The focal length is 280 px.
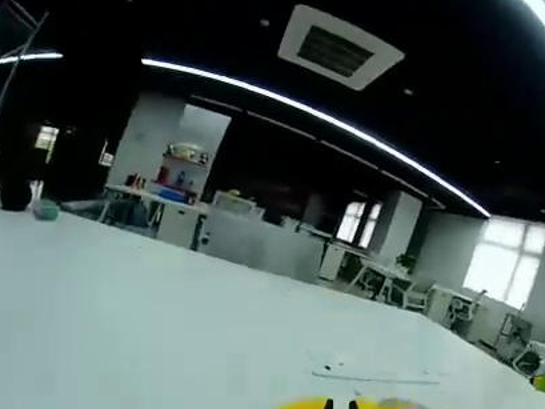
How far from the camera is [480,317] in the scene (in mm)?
3492

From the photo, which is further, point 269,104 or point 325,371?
point 269,104

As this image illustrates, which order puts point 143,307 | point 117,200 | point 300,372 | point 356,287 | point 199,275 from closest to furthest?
point 300,372, point 143,307, point 199,275, point 117,200, point 356,287

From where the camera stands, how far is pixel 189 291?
537mm

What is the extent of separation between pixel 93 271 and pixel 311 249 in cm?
83.5

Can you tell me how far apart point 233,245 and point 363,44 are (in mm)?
1910

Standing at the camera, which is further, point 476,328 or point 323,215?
point 323,215

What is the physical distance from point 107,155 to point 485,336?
7870 mm

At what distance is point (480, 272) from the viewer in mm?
4339

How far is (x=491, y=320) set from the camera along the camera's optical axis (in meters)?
3.621

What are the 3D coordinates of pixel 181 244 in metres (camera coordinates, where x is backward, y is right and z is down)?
(-2.900, -0.981, 0.381)

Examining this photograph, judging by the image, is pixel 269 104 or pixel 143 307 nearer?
pixel 143 307

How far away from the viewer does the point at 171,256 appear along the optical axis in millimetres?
751

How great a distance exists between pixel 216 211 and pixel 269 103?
3868mm

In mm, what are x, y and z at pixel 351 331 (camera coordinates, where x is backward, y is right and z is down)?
(-577, 176, 288)

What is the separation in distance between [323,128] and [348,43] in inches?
110.79

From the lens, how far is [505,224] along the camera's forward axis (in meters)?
4.154

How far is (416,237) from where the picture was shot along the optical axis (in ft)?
20.313

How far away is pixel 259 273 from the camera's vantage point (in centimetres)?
87.2

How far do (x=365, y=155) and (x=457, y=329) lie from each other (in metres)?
3.641

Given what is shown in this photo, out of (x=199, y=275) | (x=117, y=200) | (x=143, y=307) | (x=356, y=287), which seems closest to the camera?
(x=143, y=307)

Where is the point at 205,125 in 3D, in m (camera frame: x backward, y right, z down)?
(-3.960, -1.000, -1.175)

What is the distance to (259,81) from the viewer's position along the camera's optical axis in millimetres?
3627
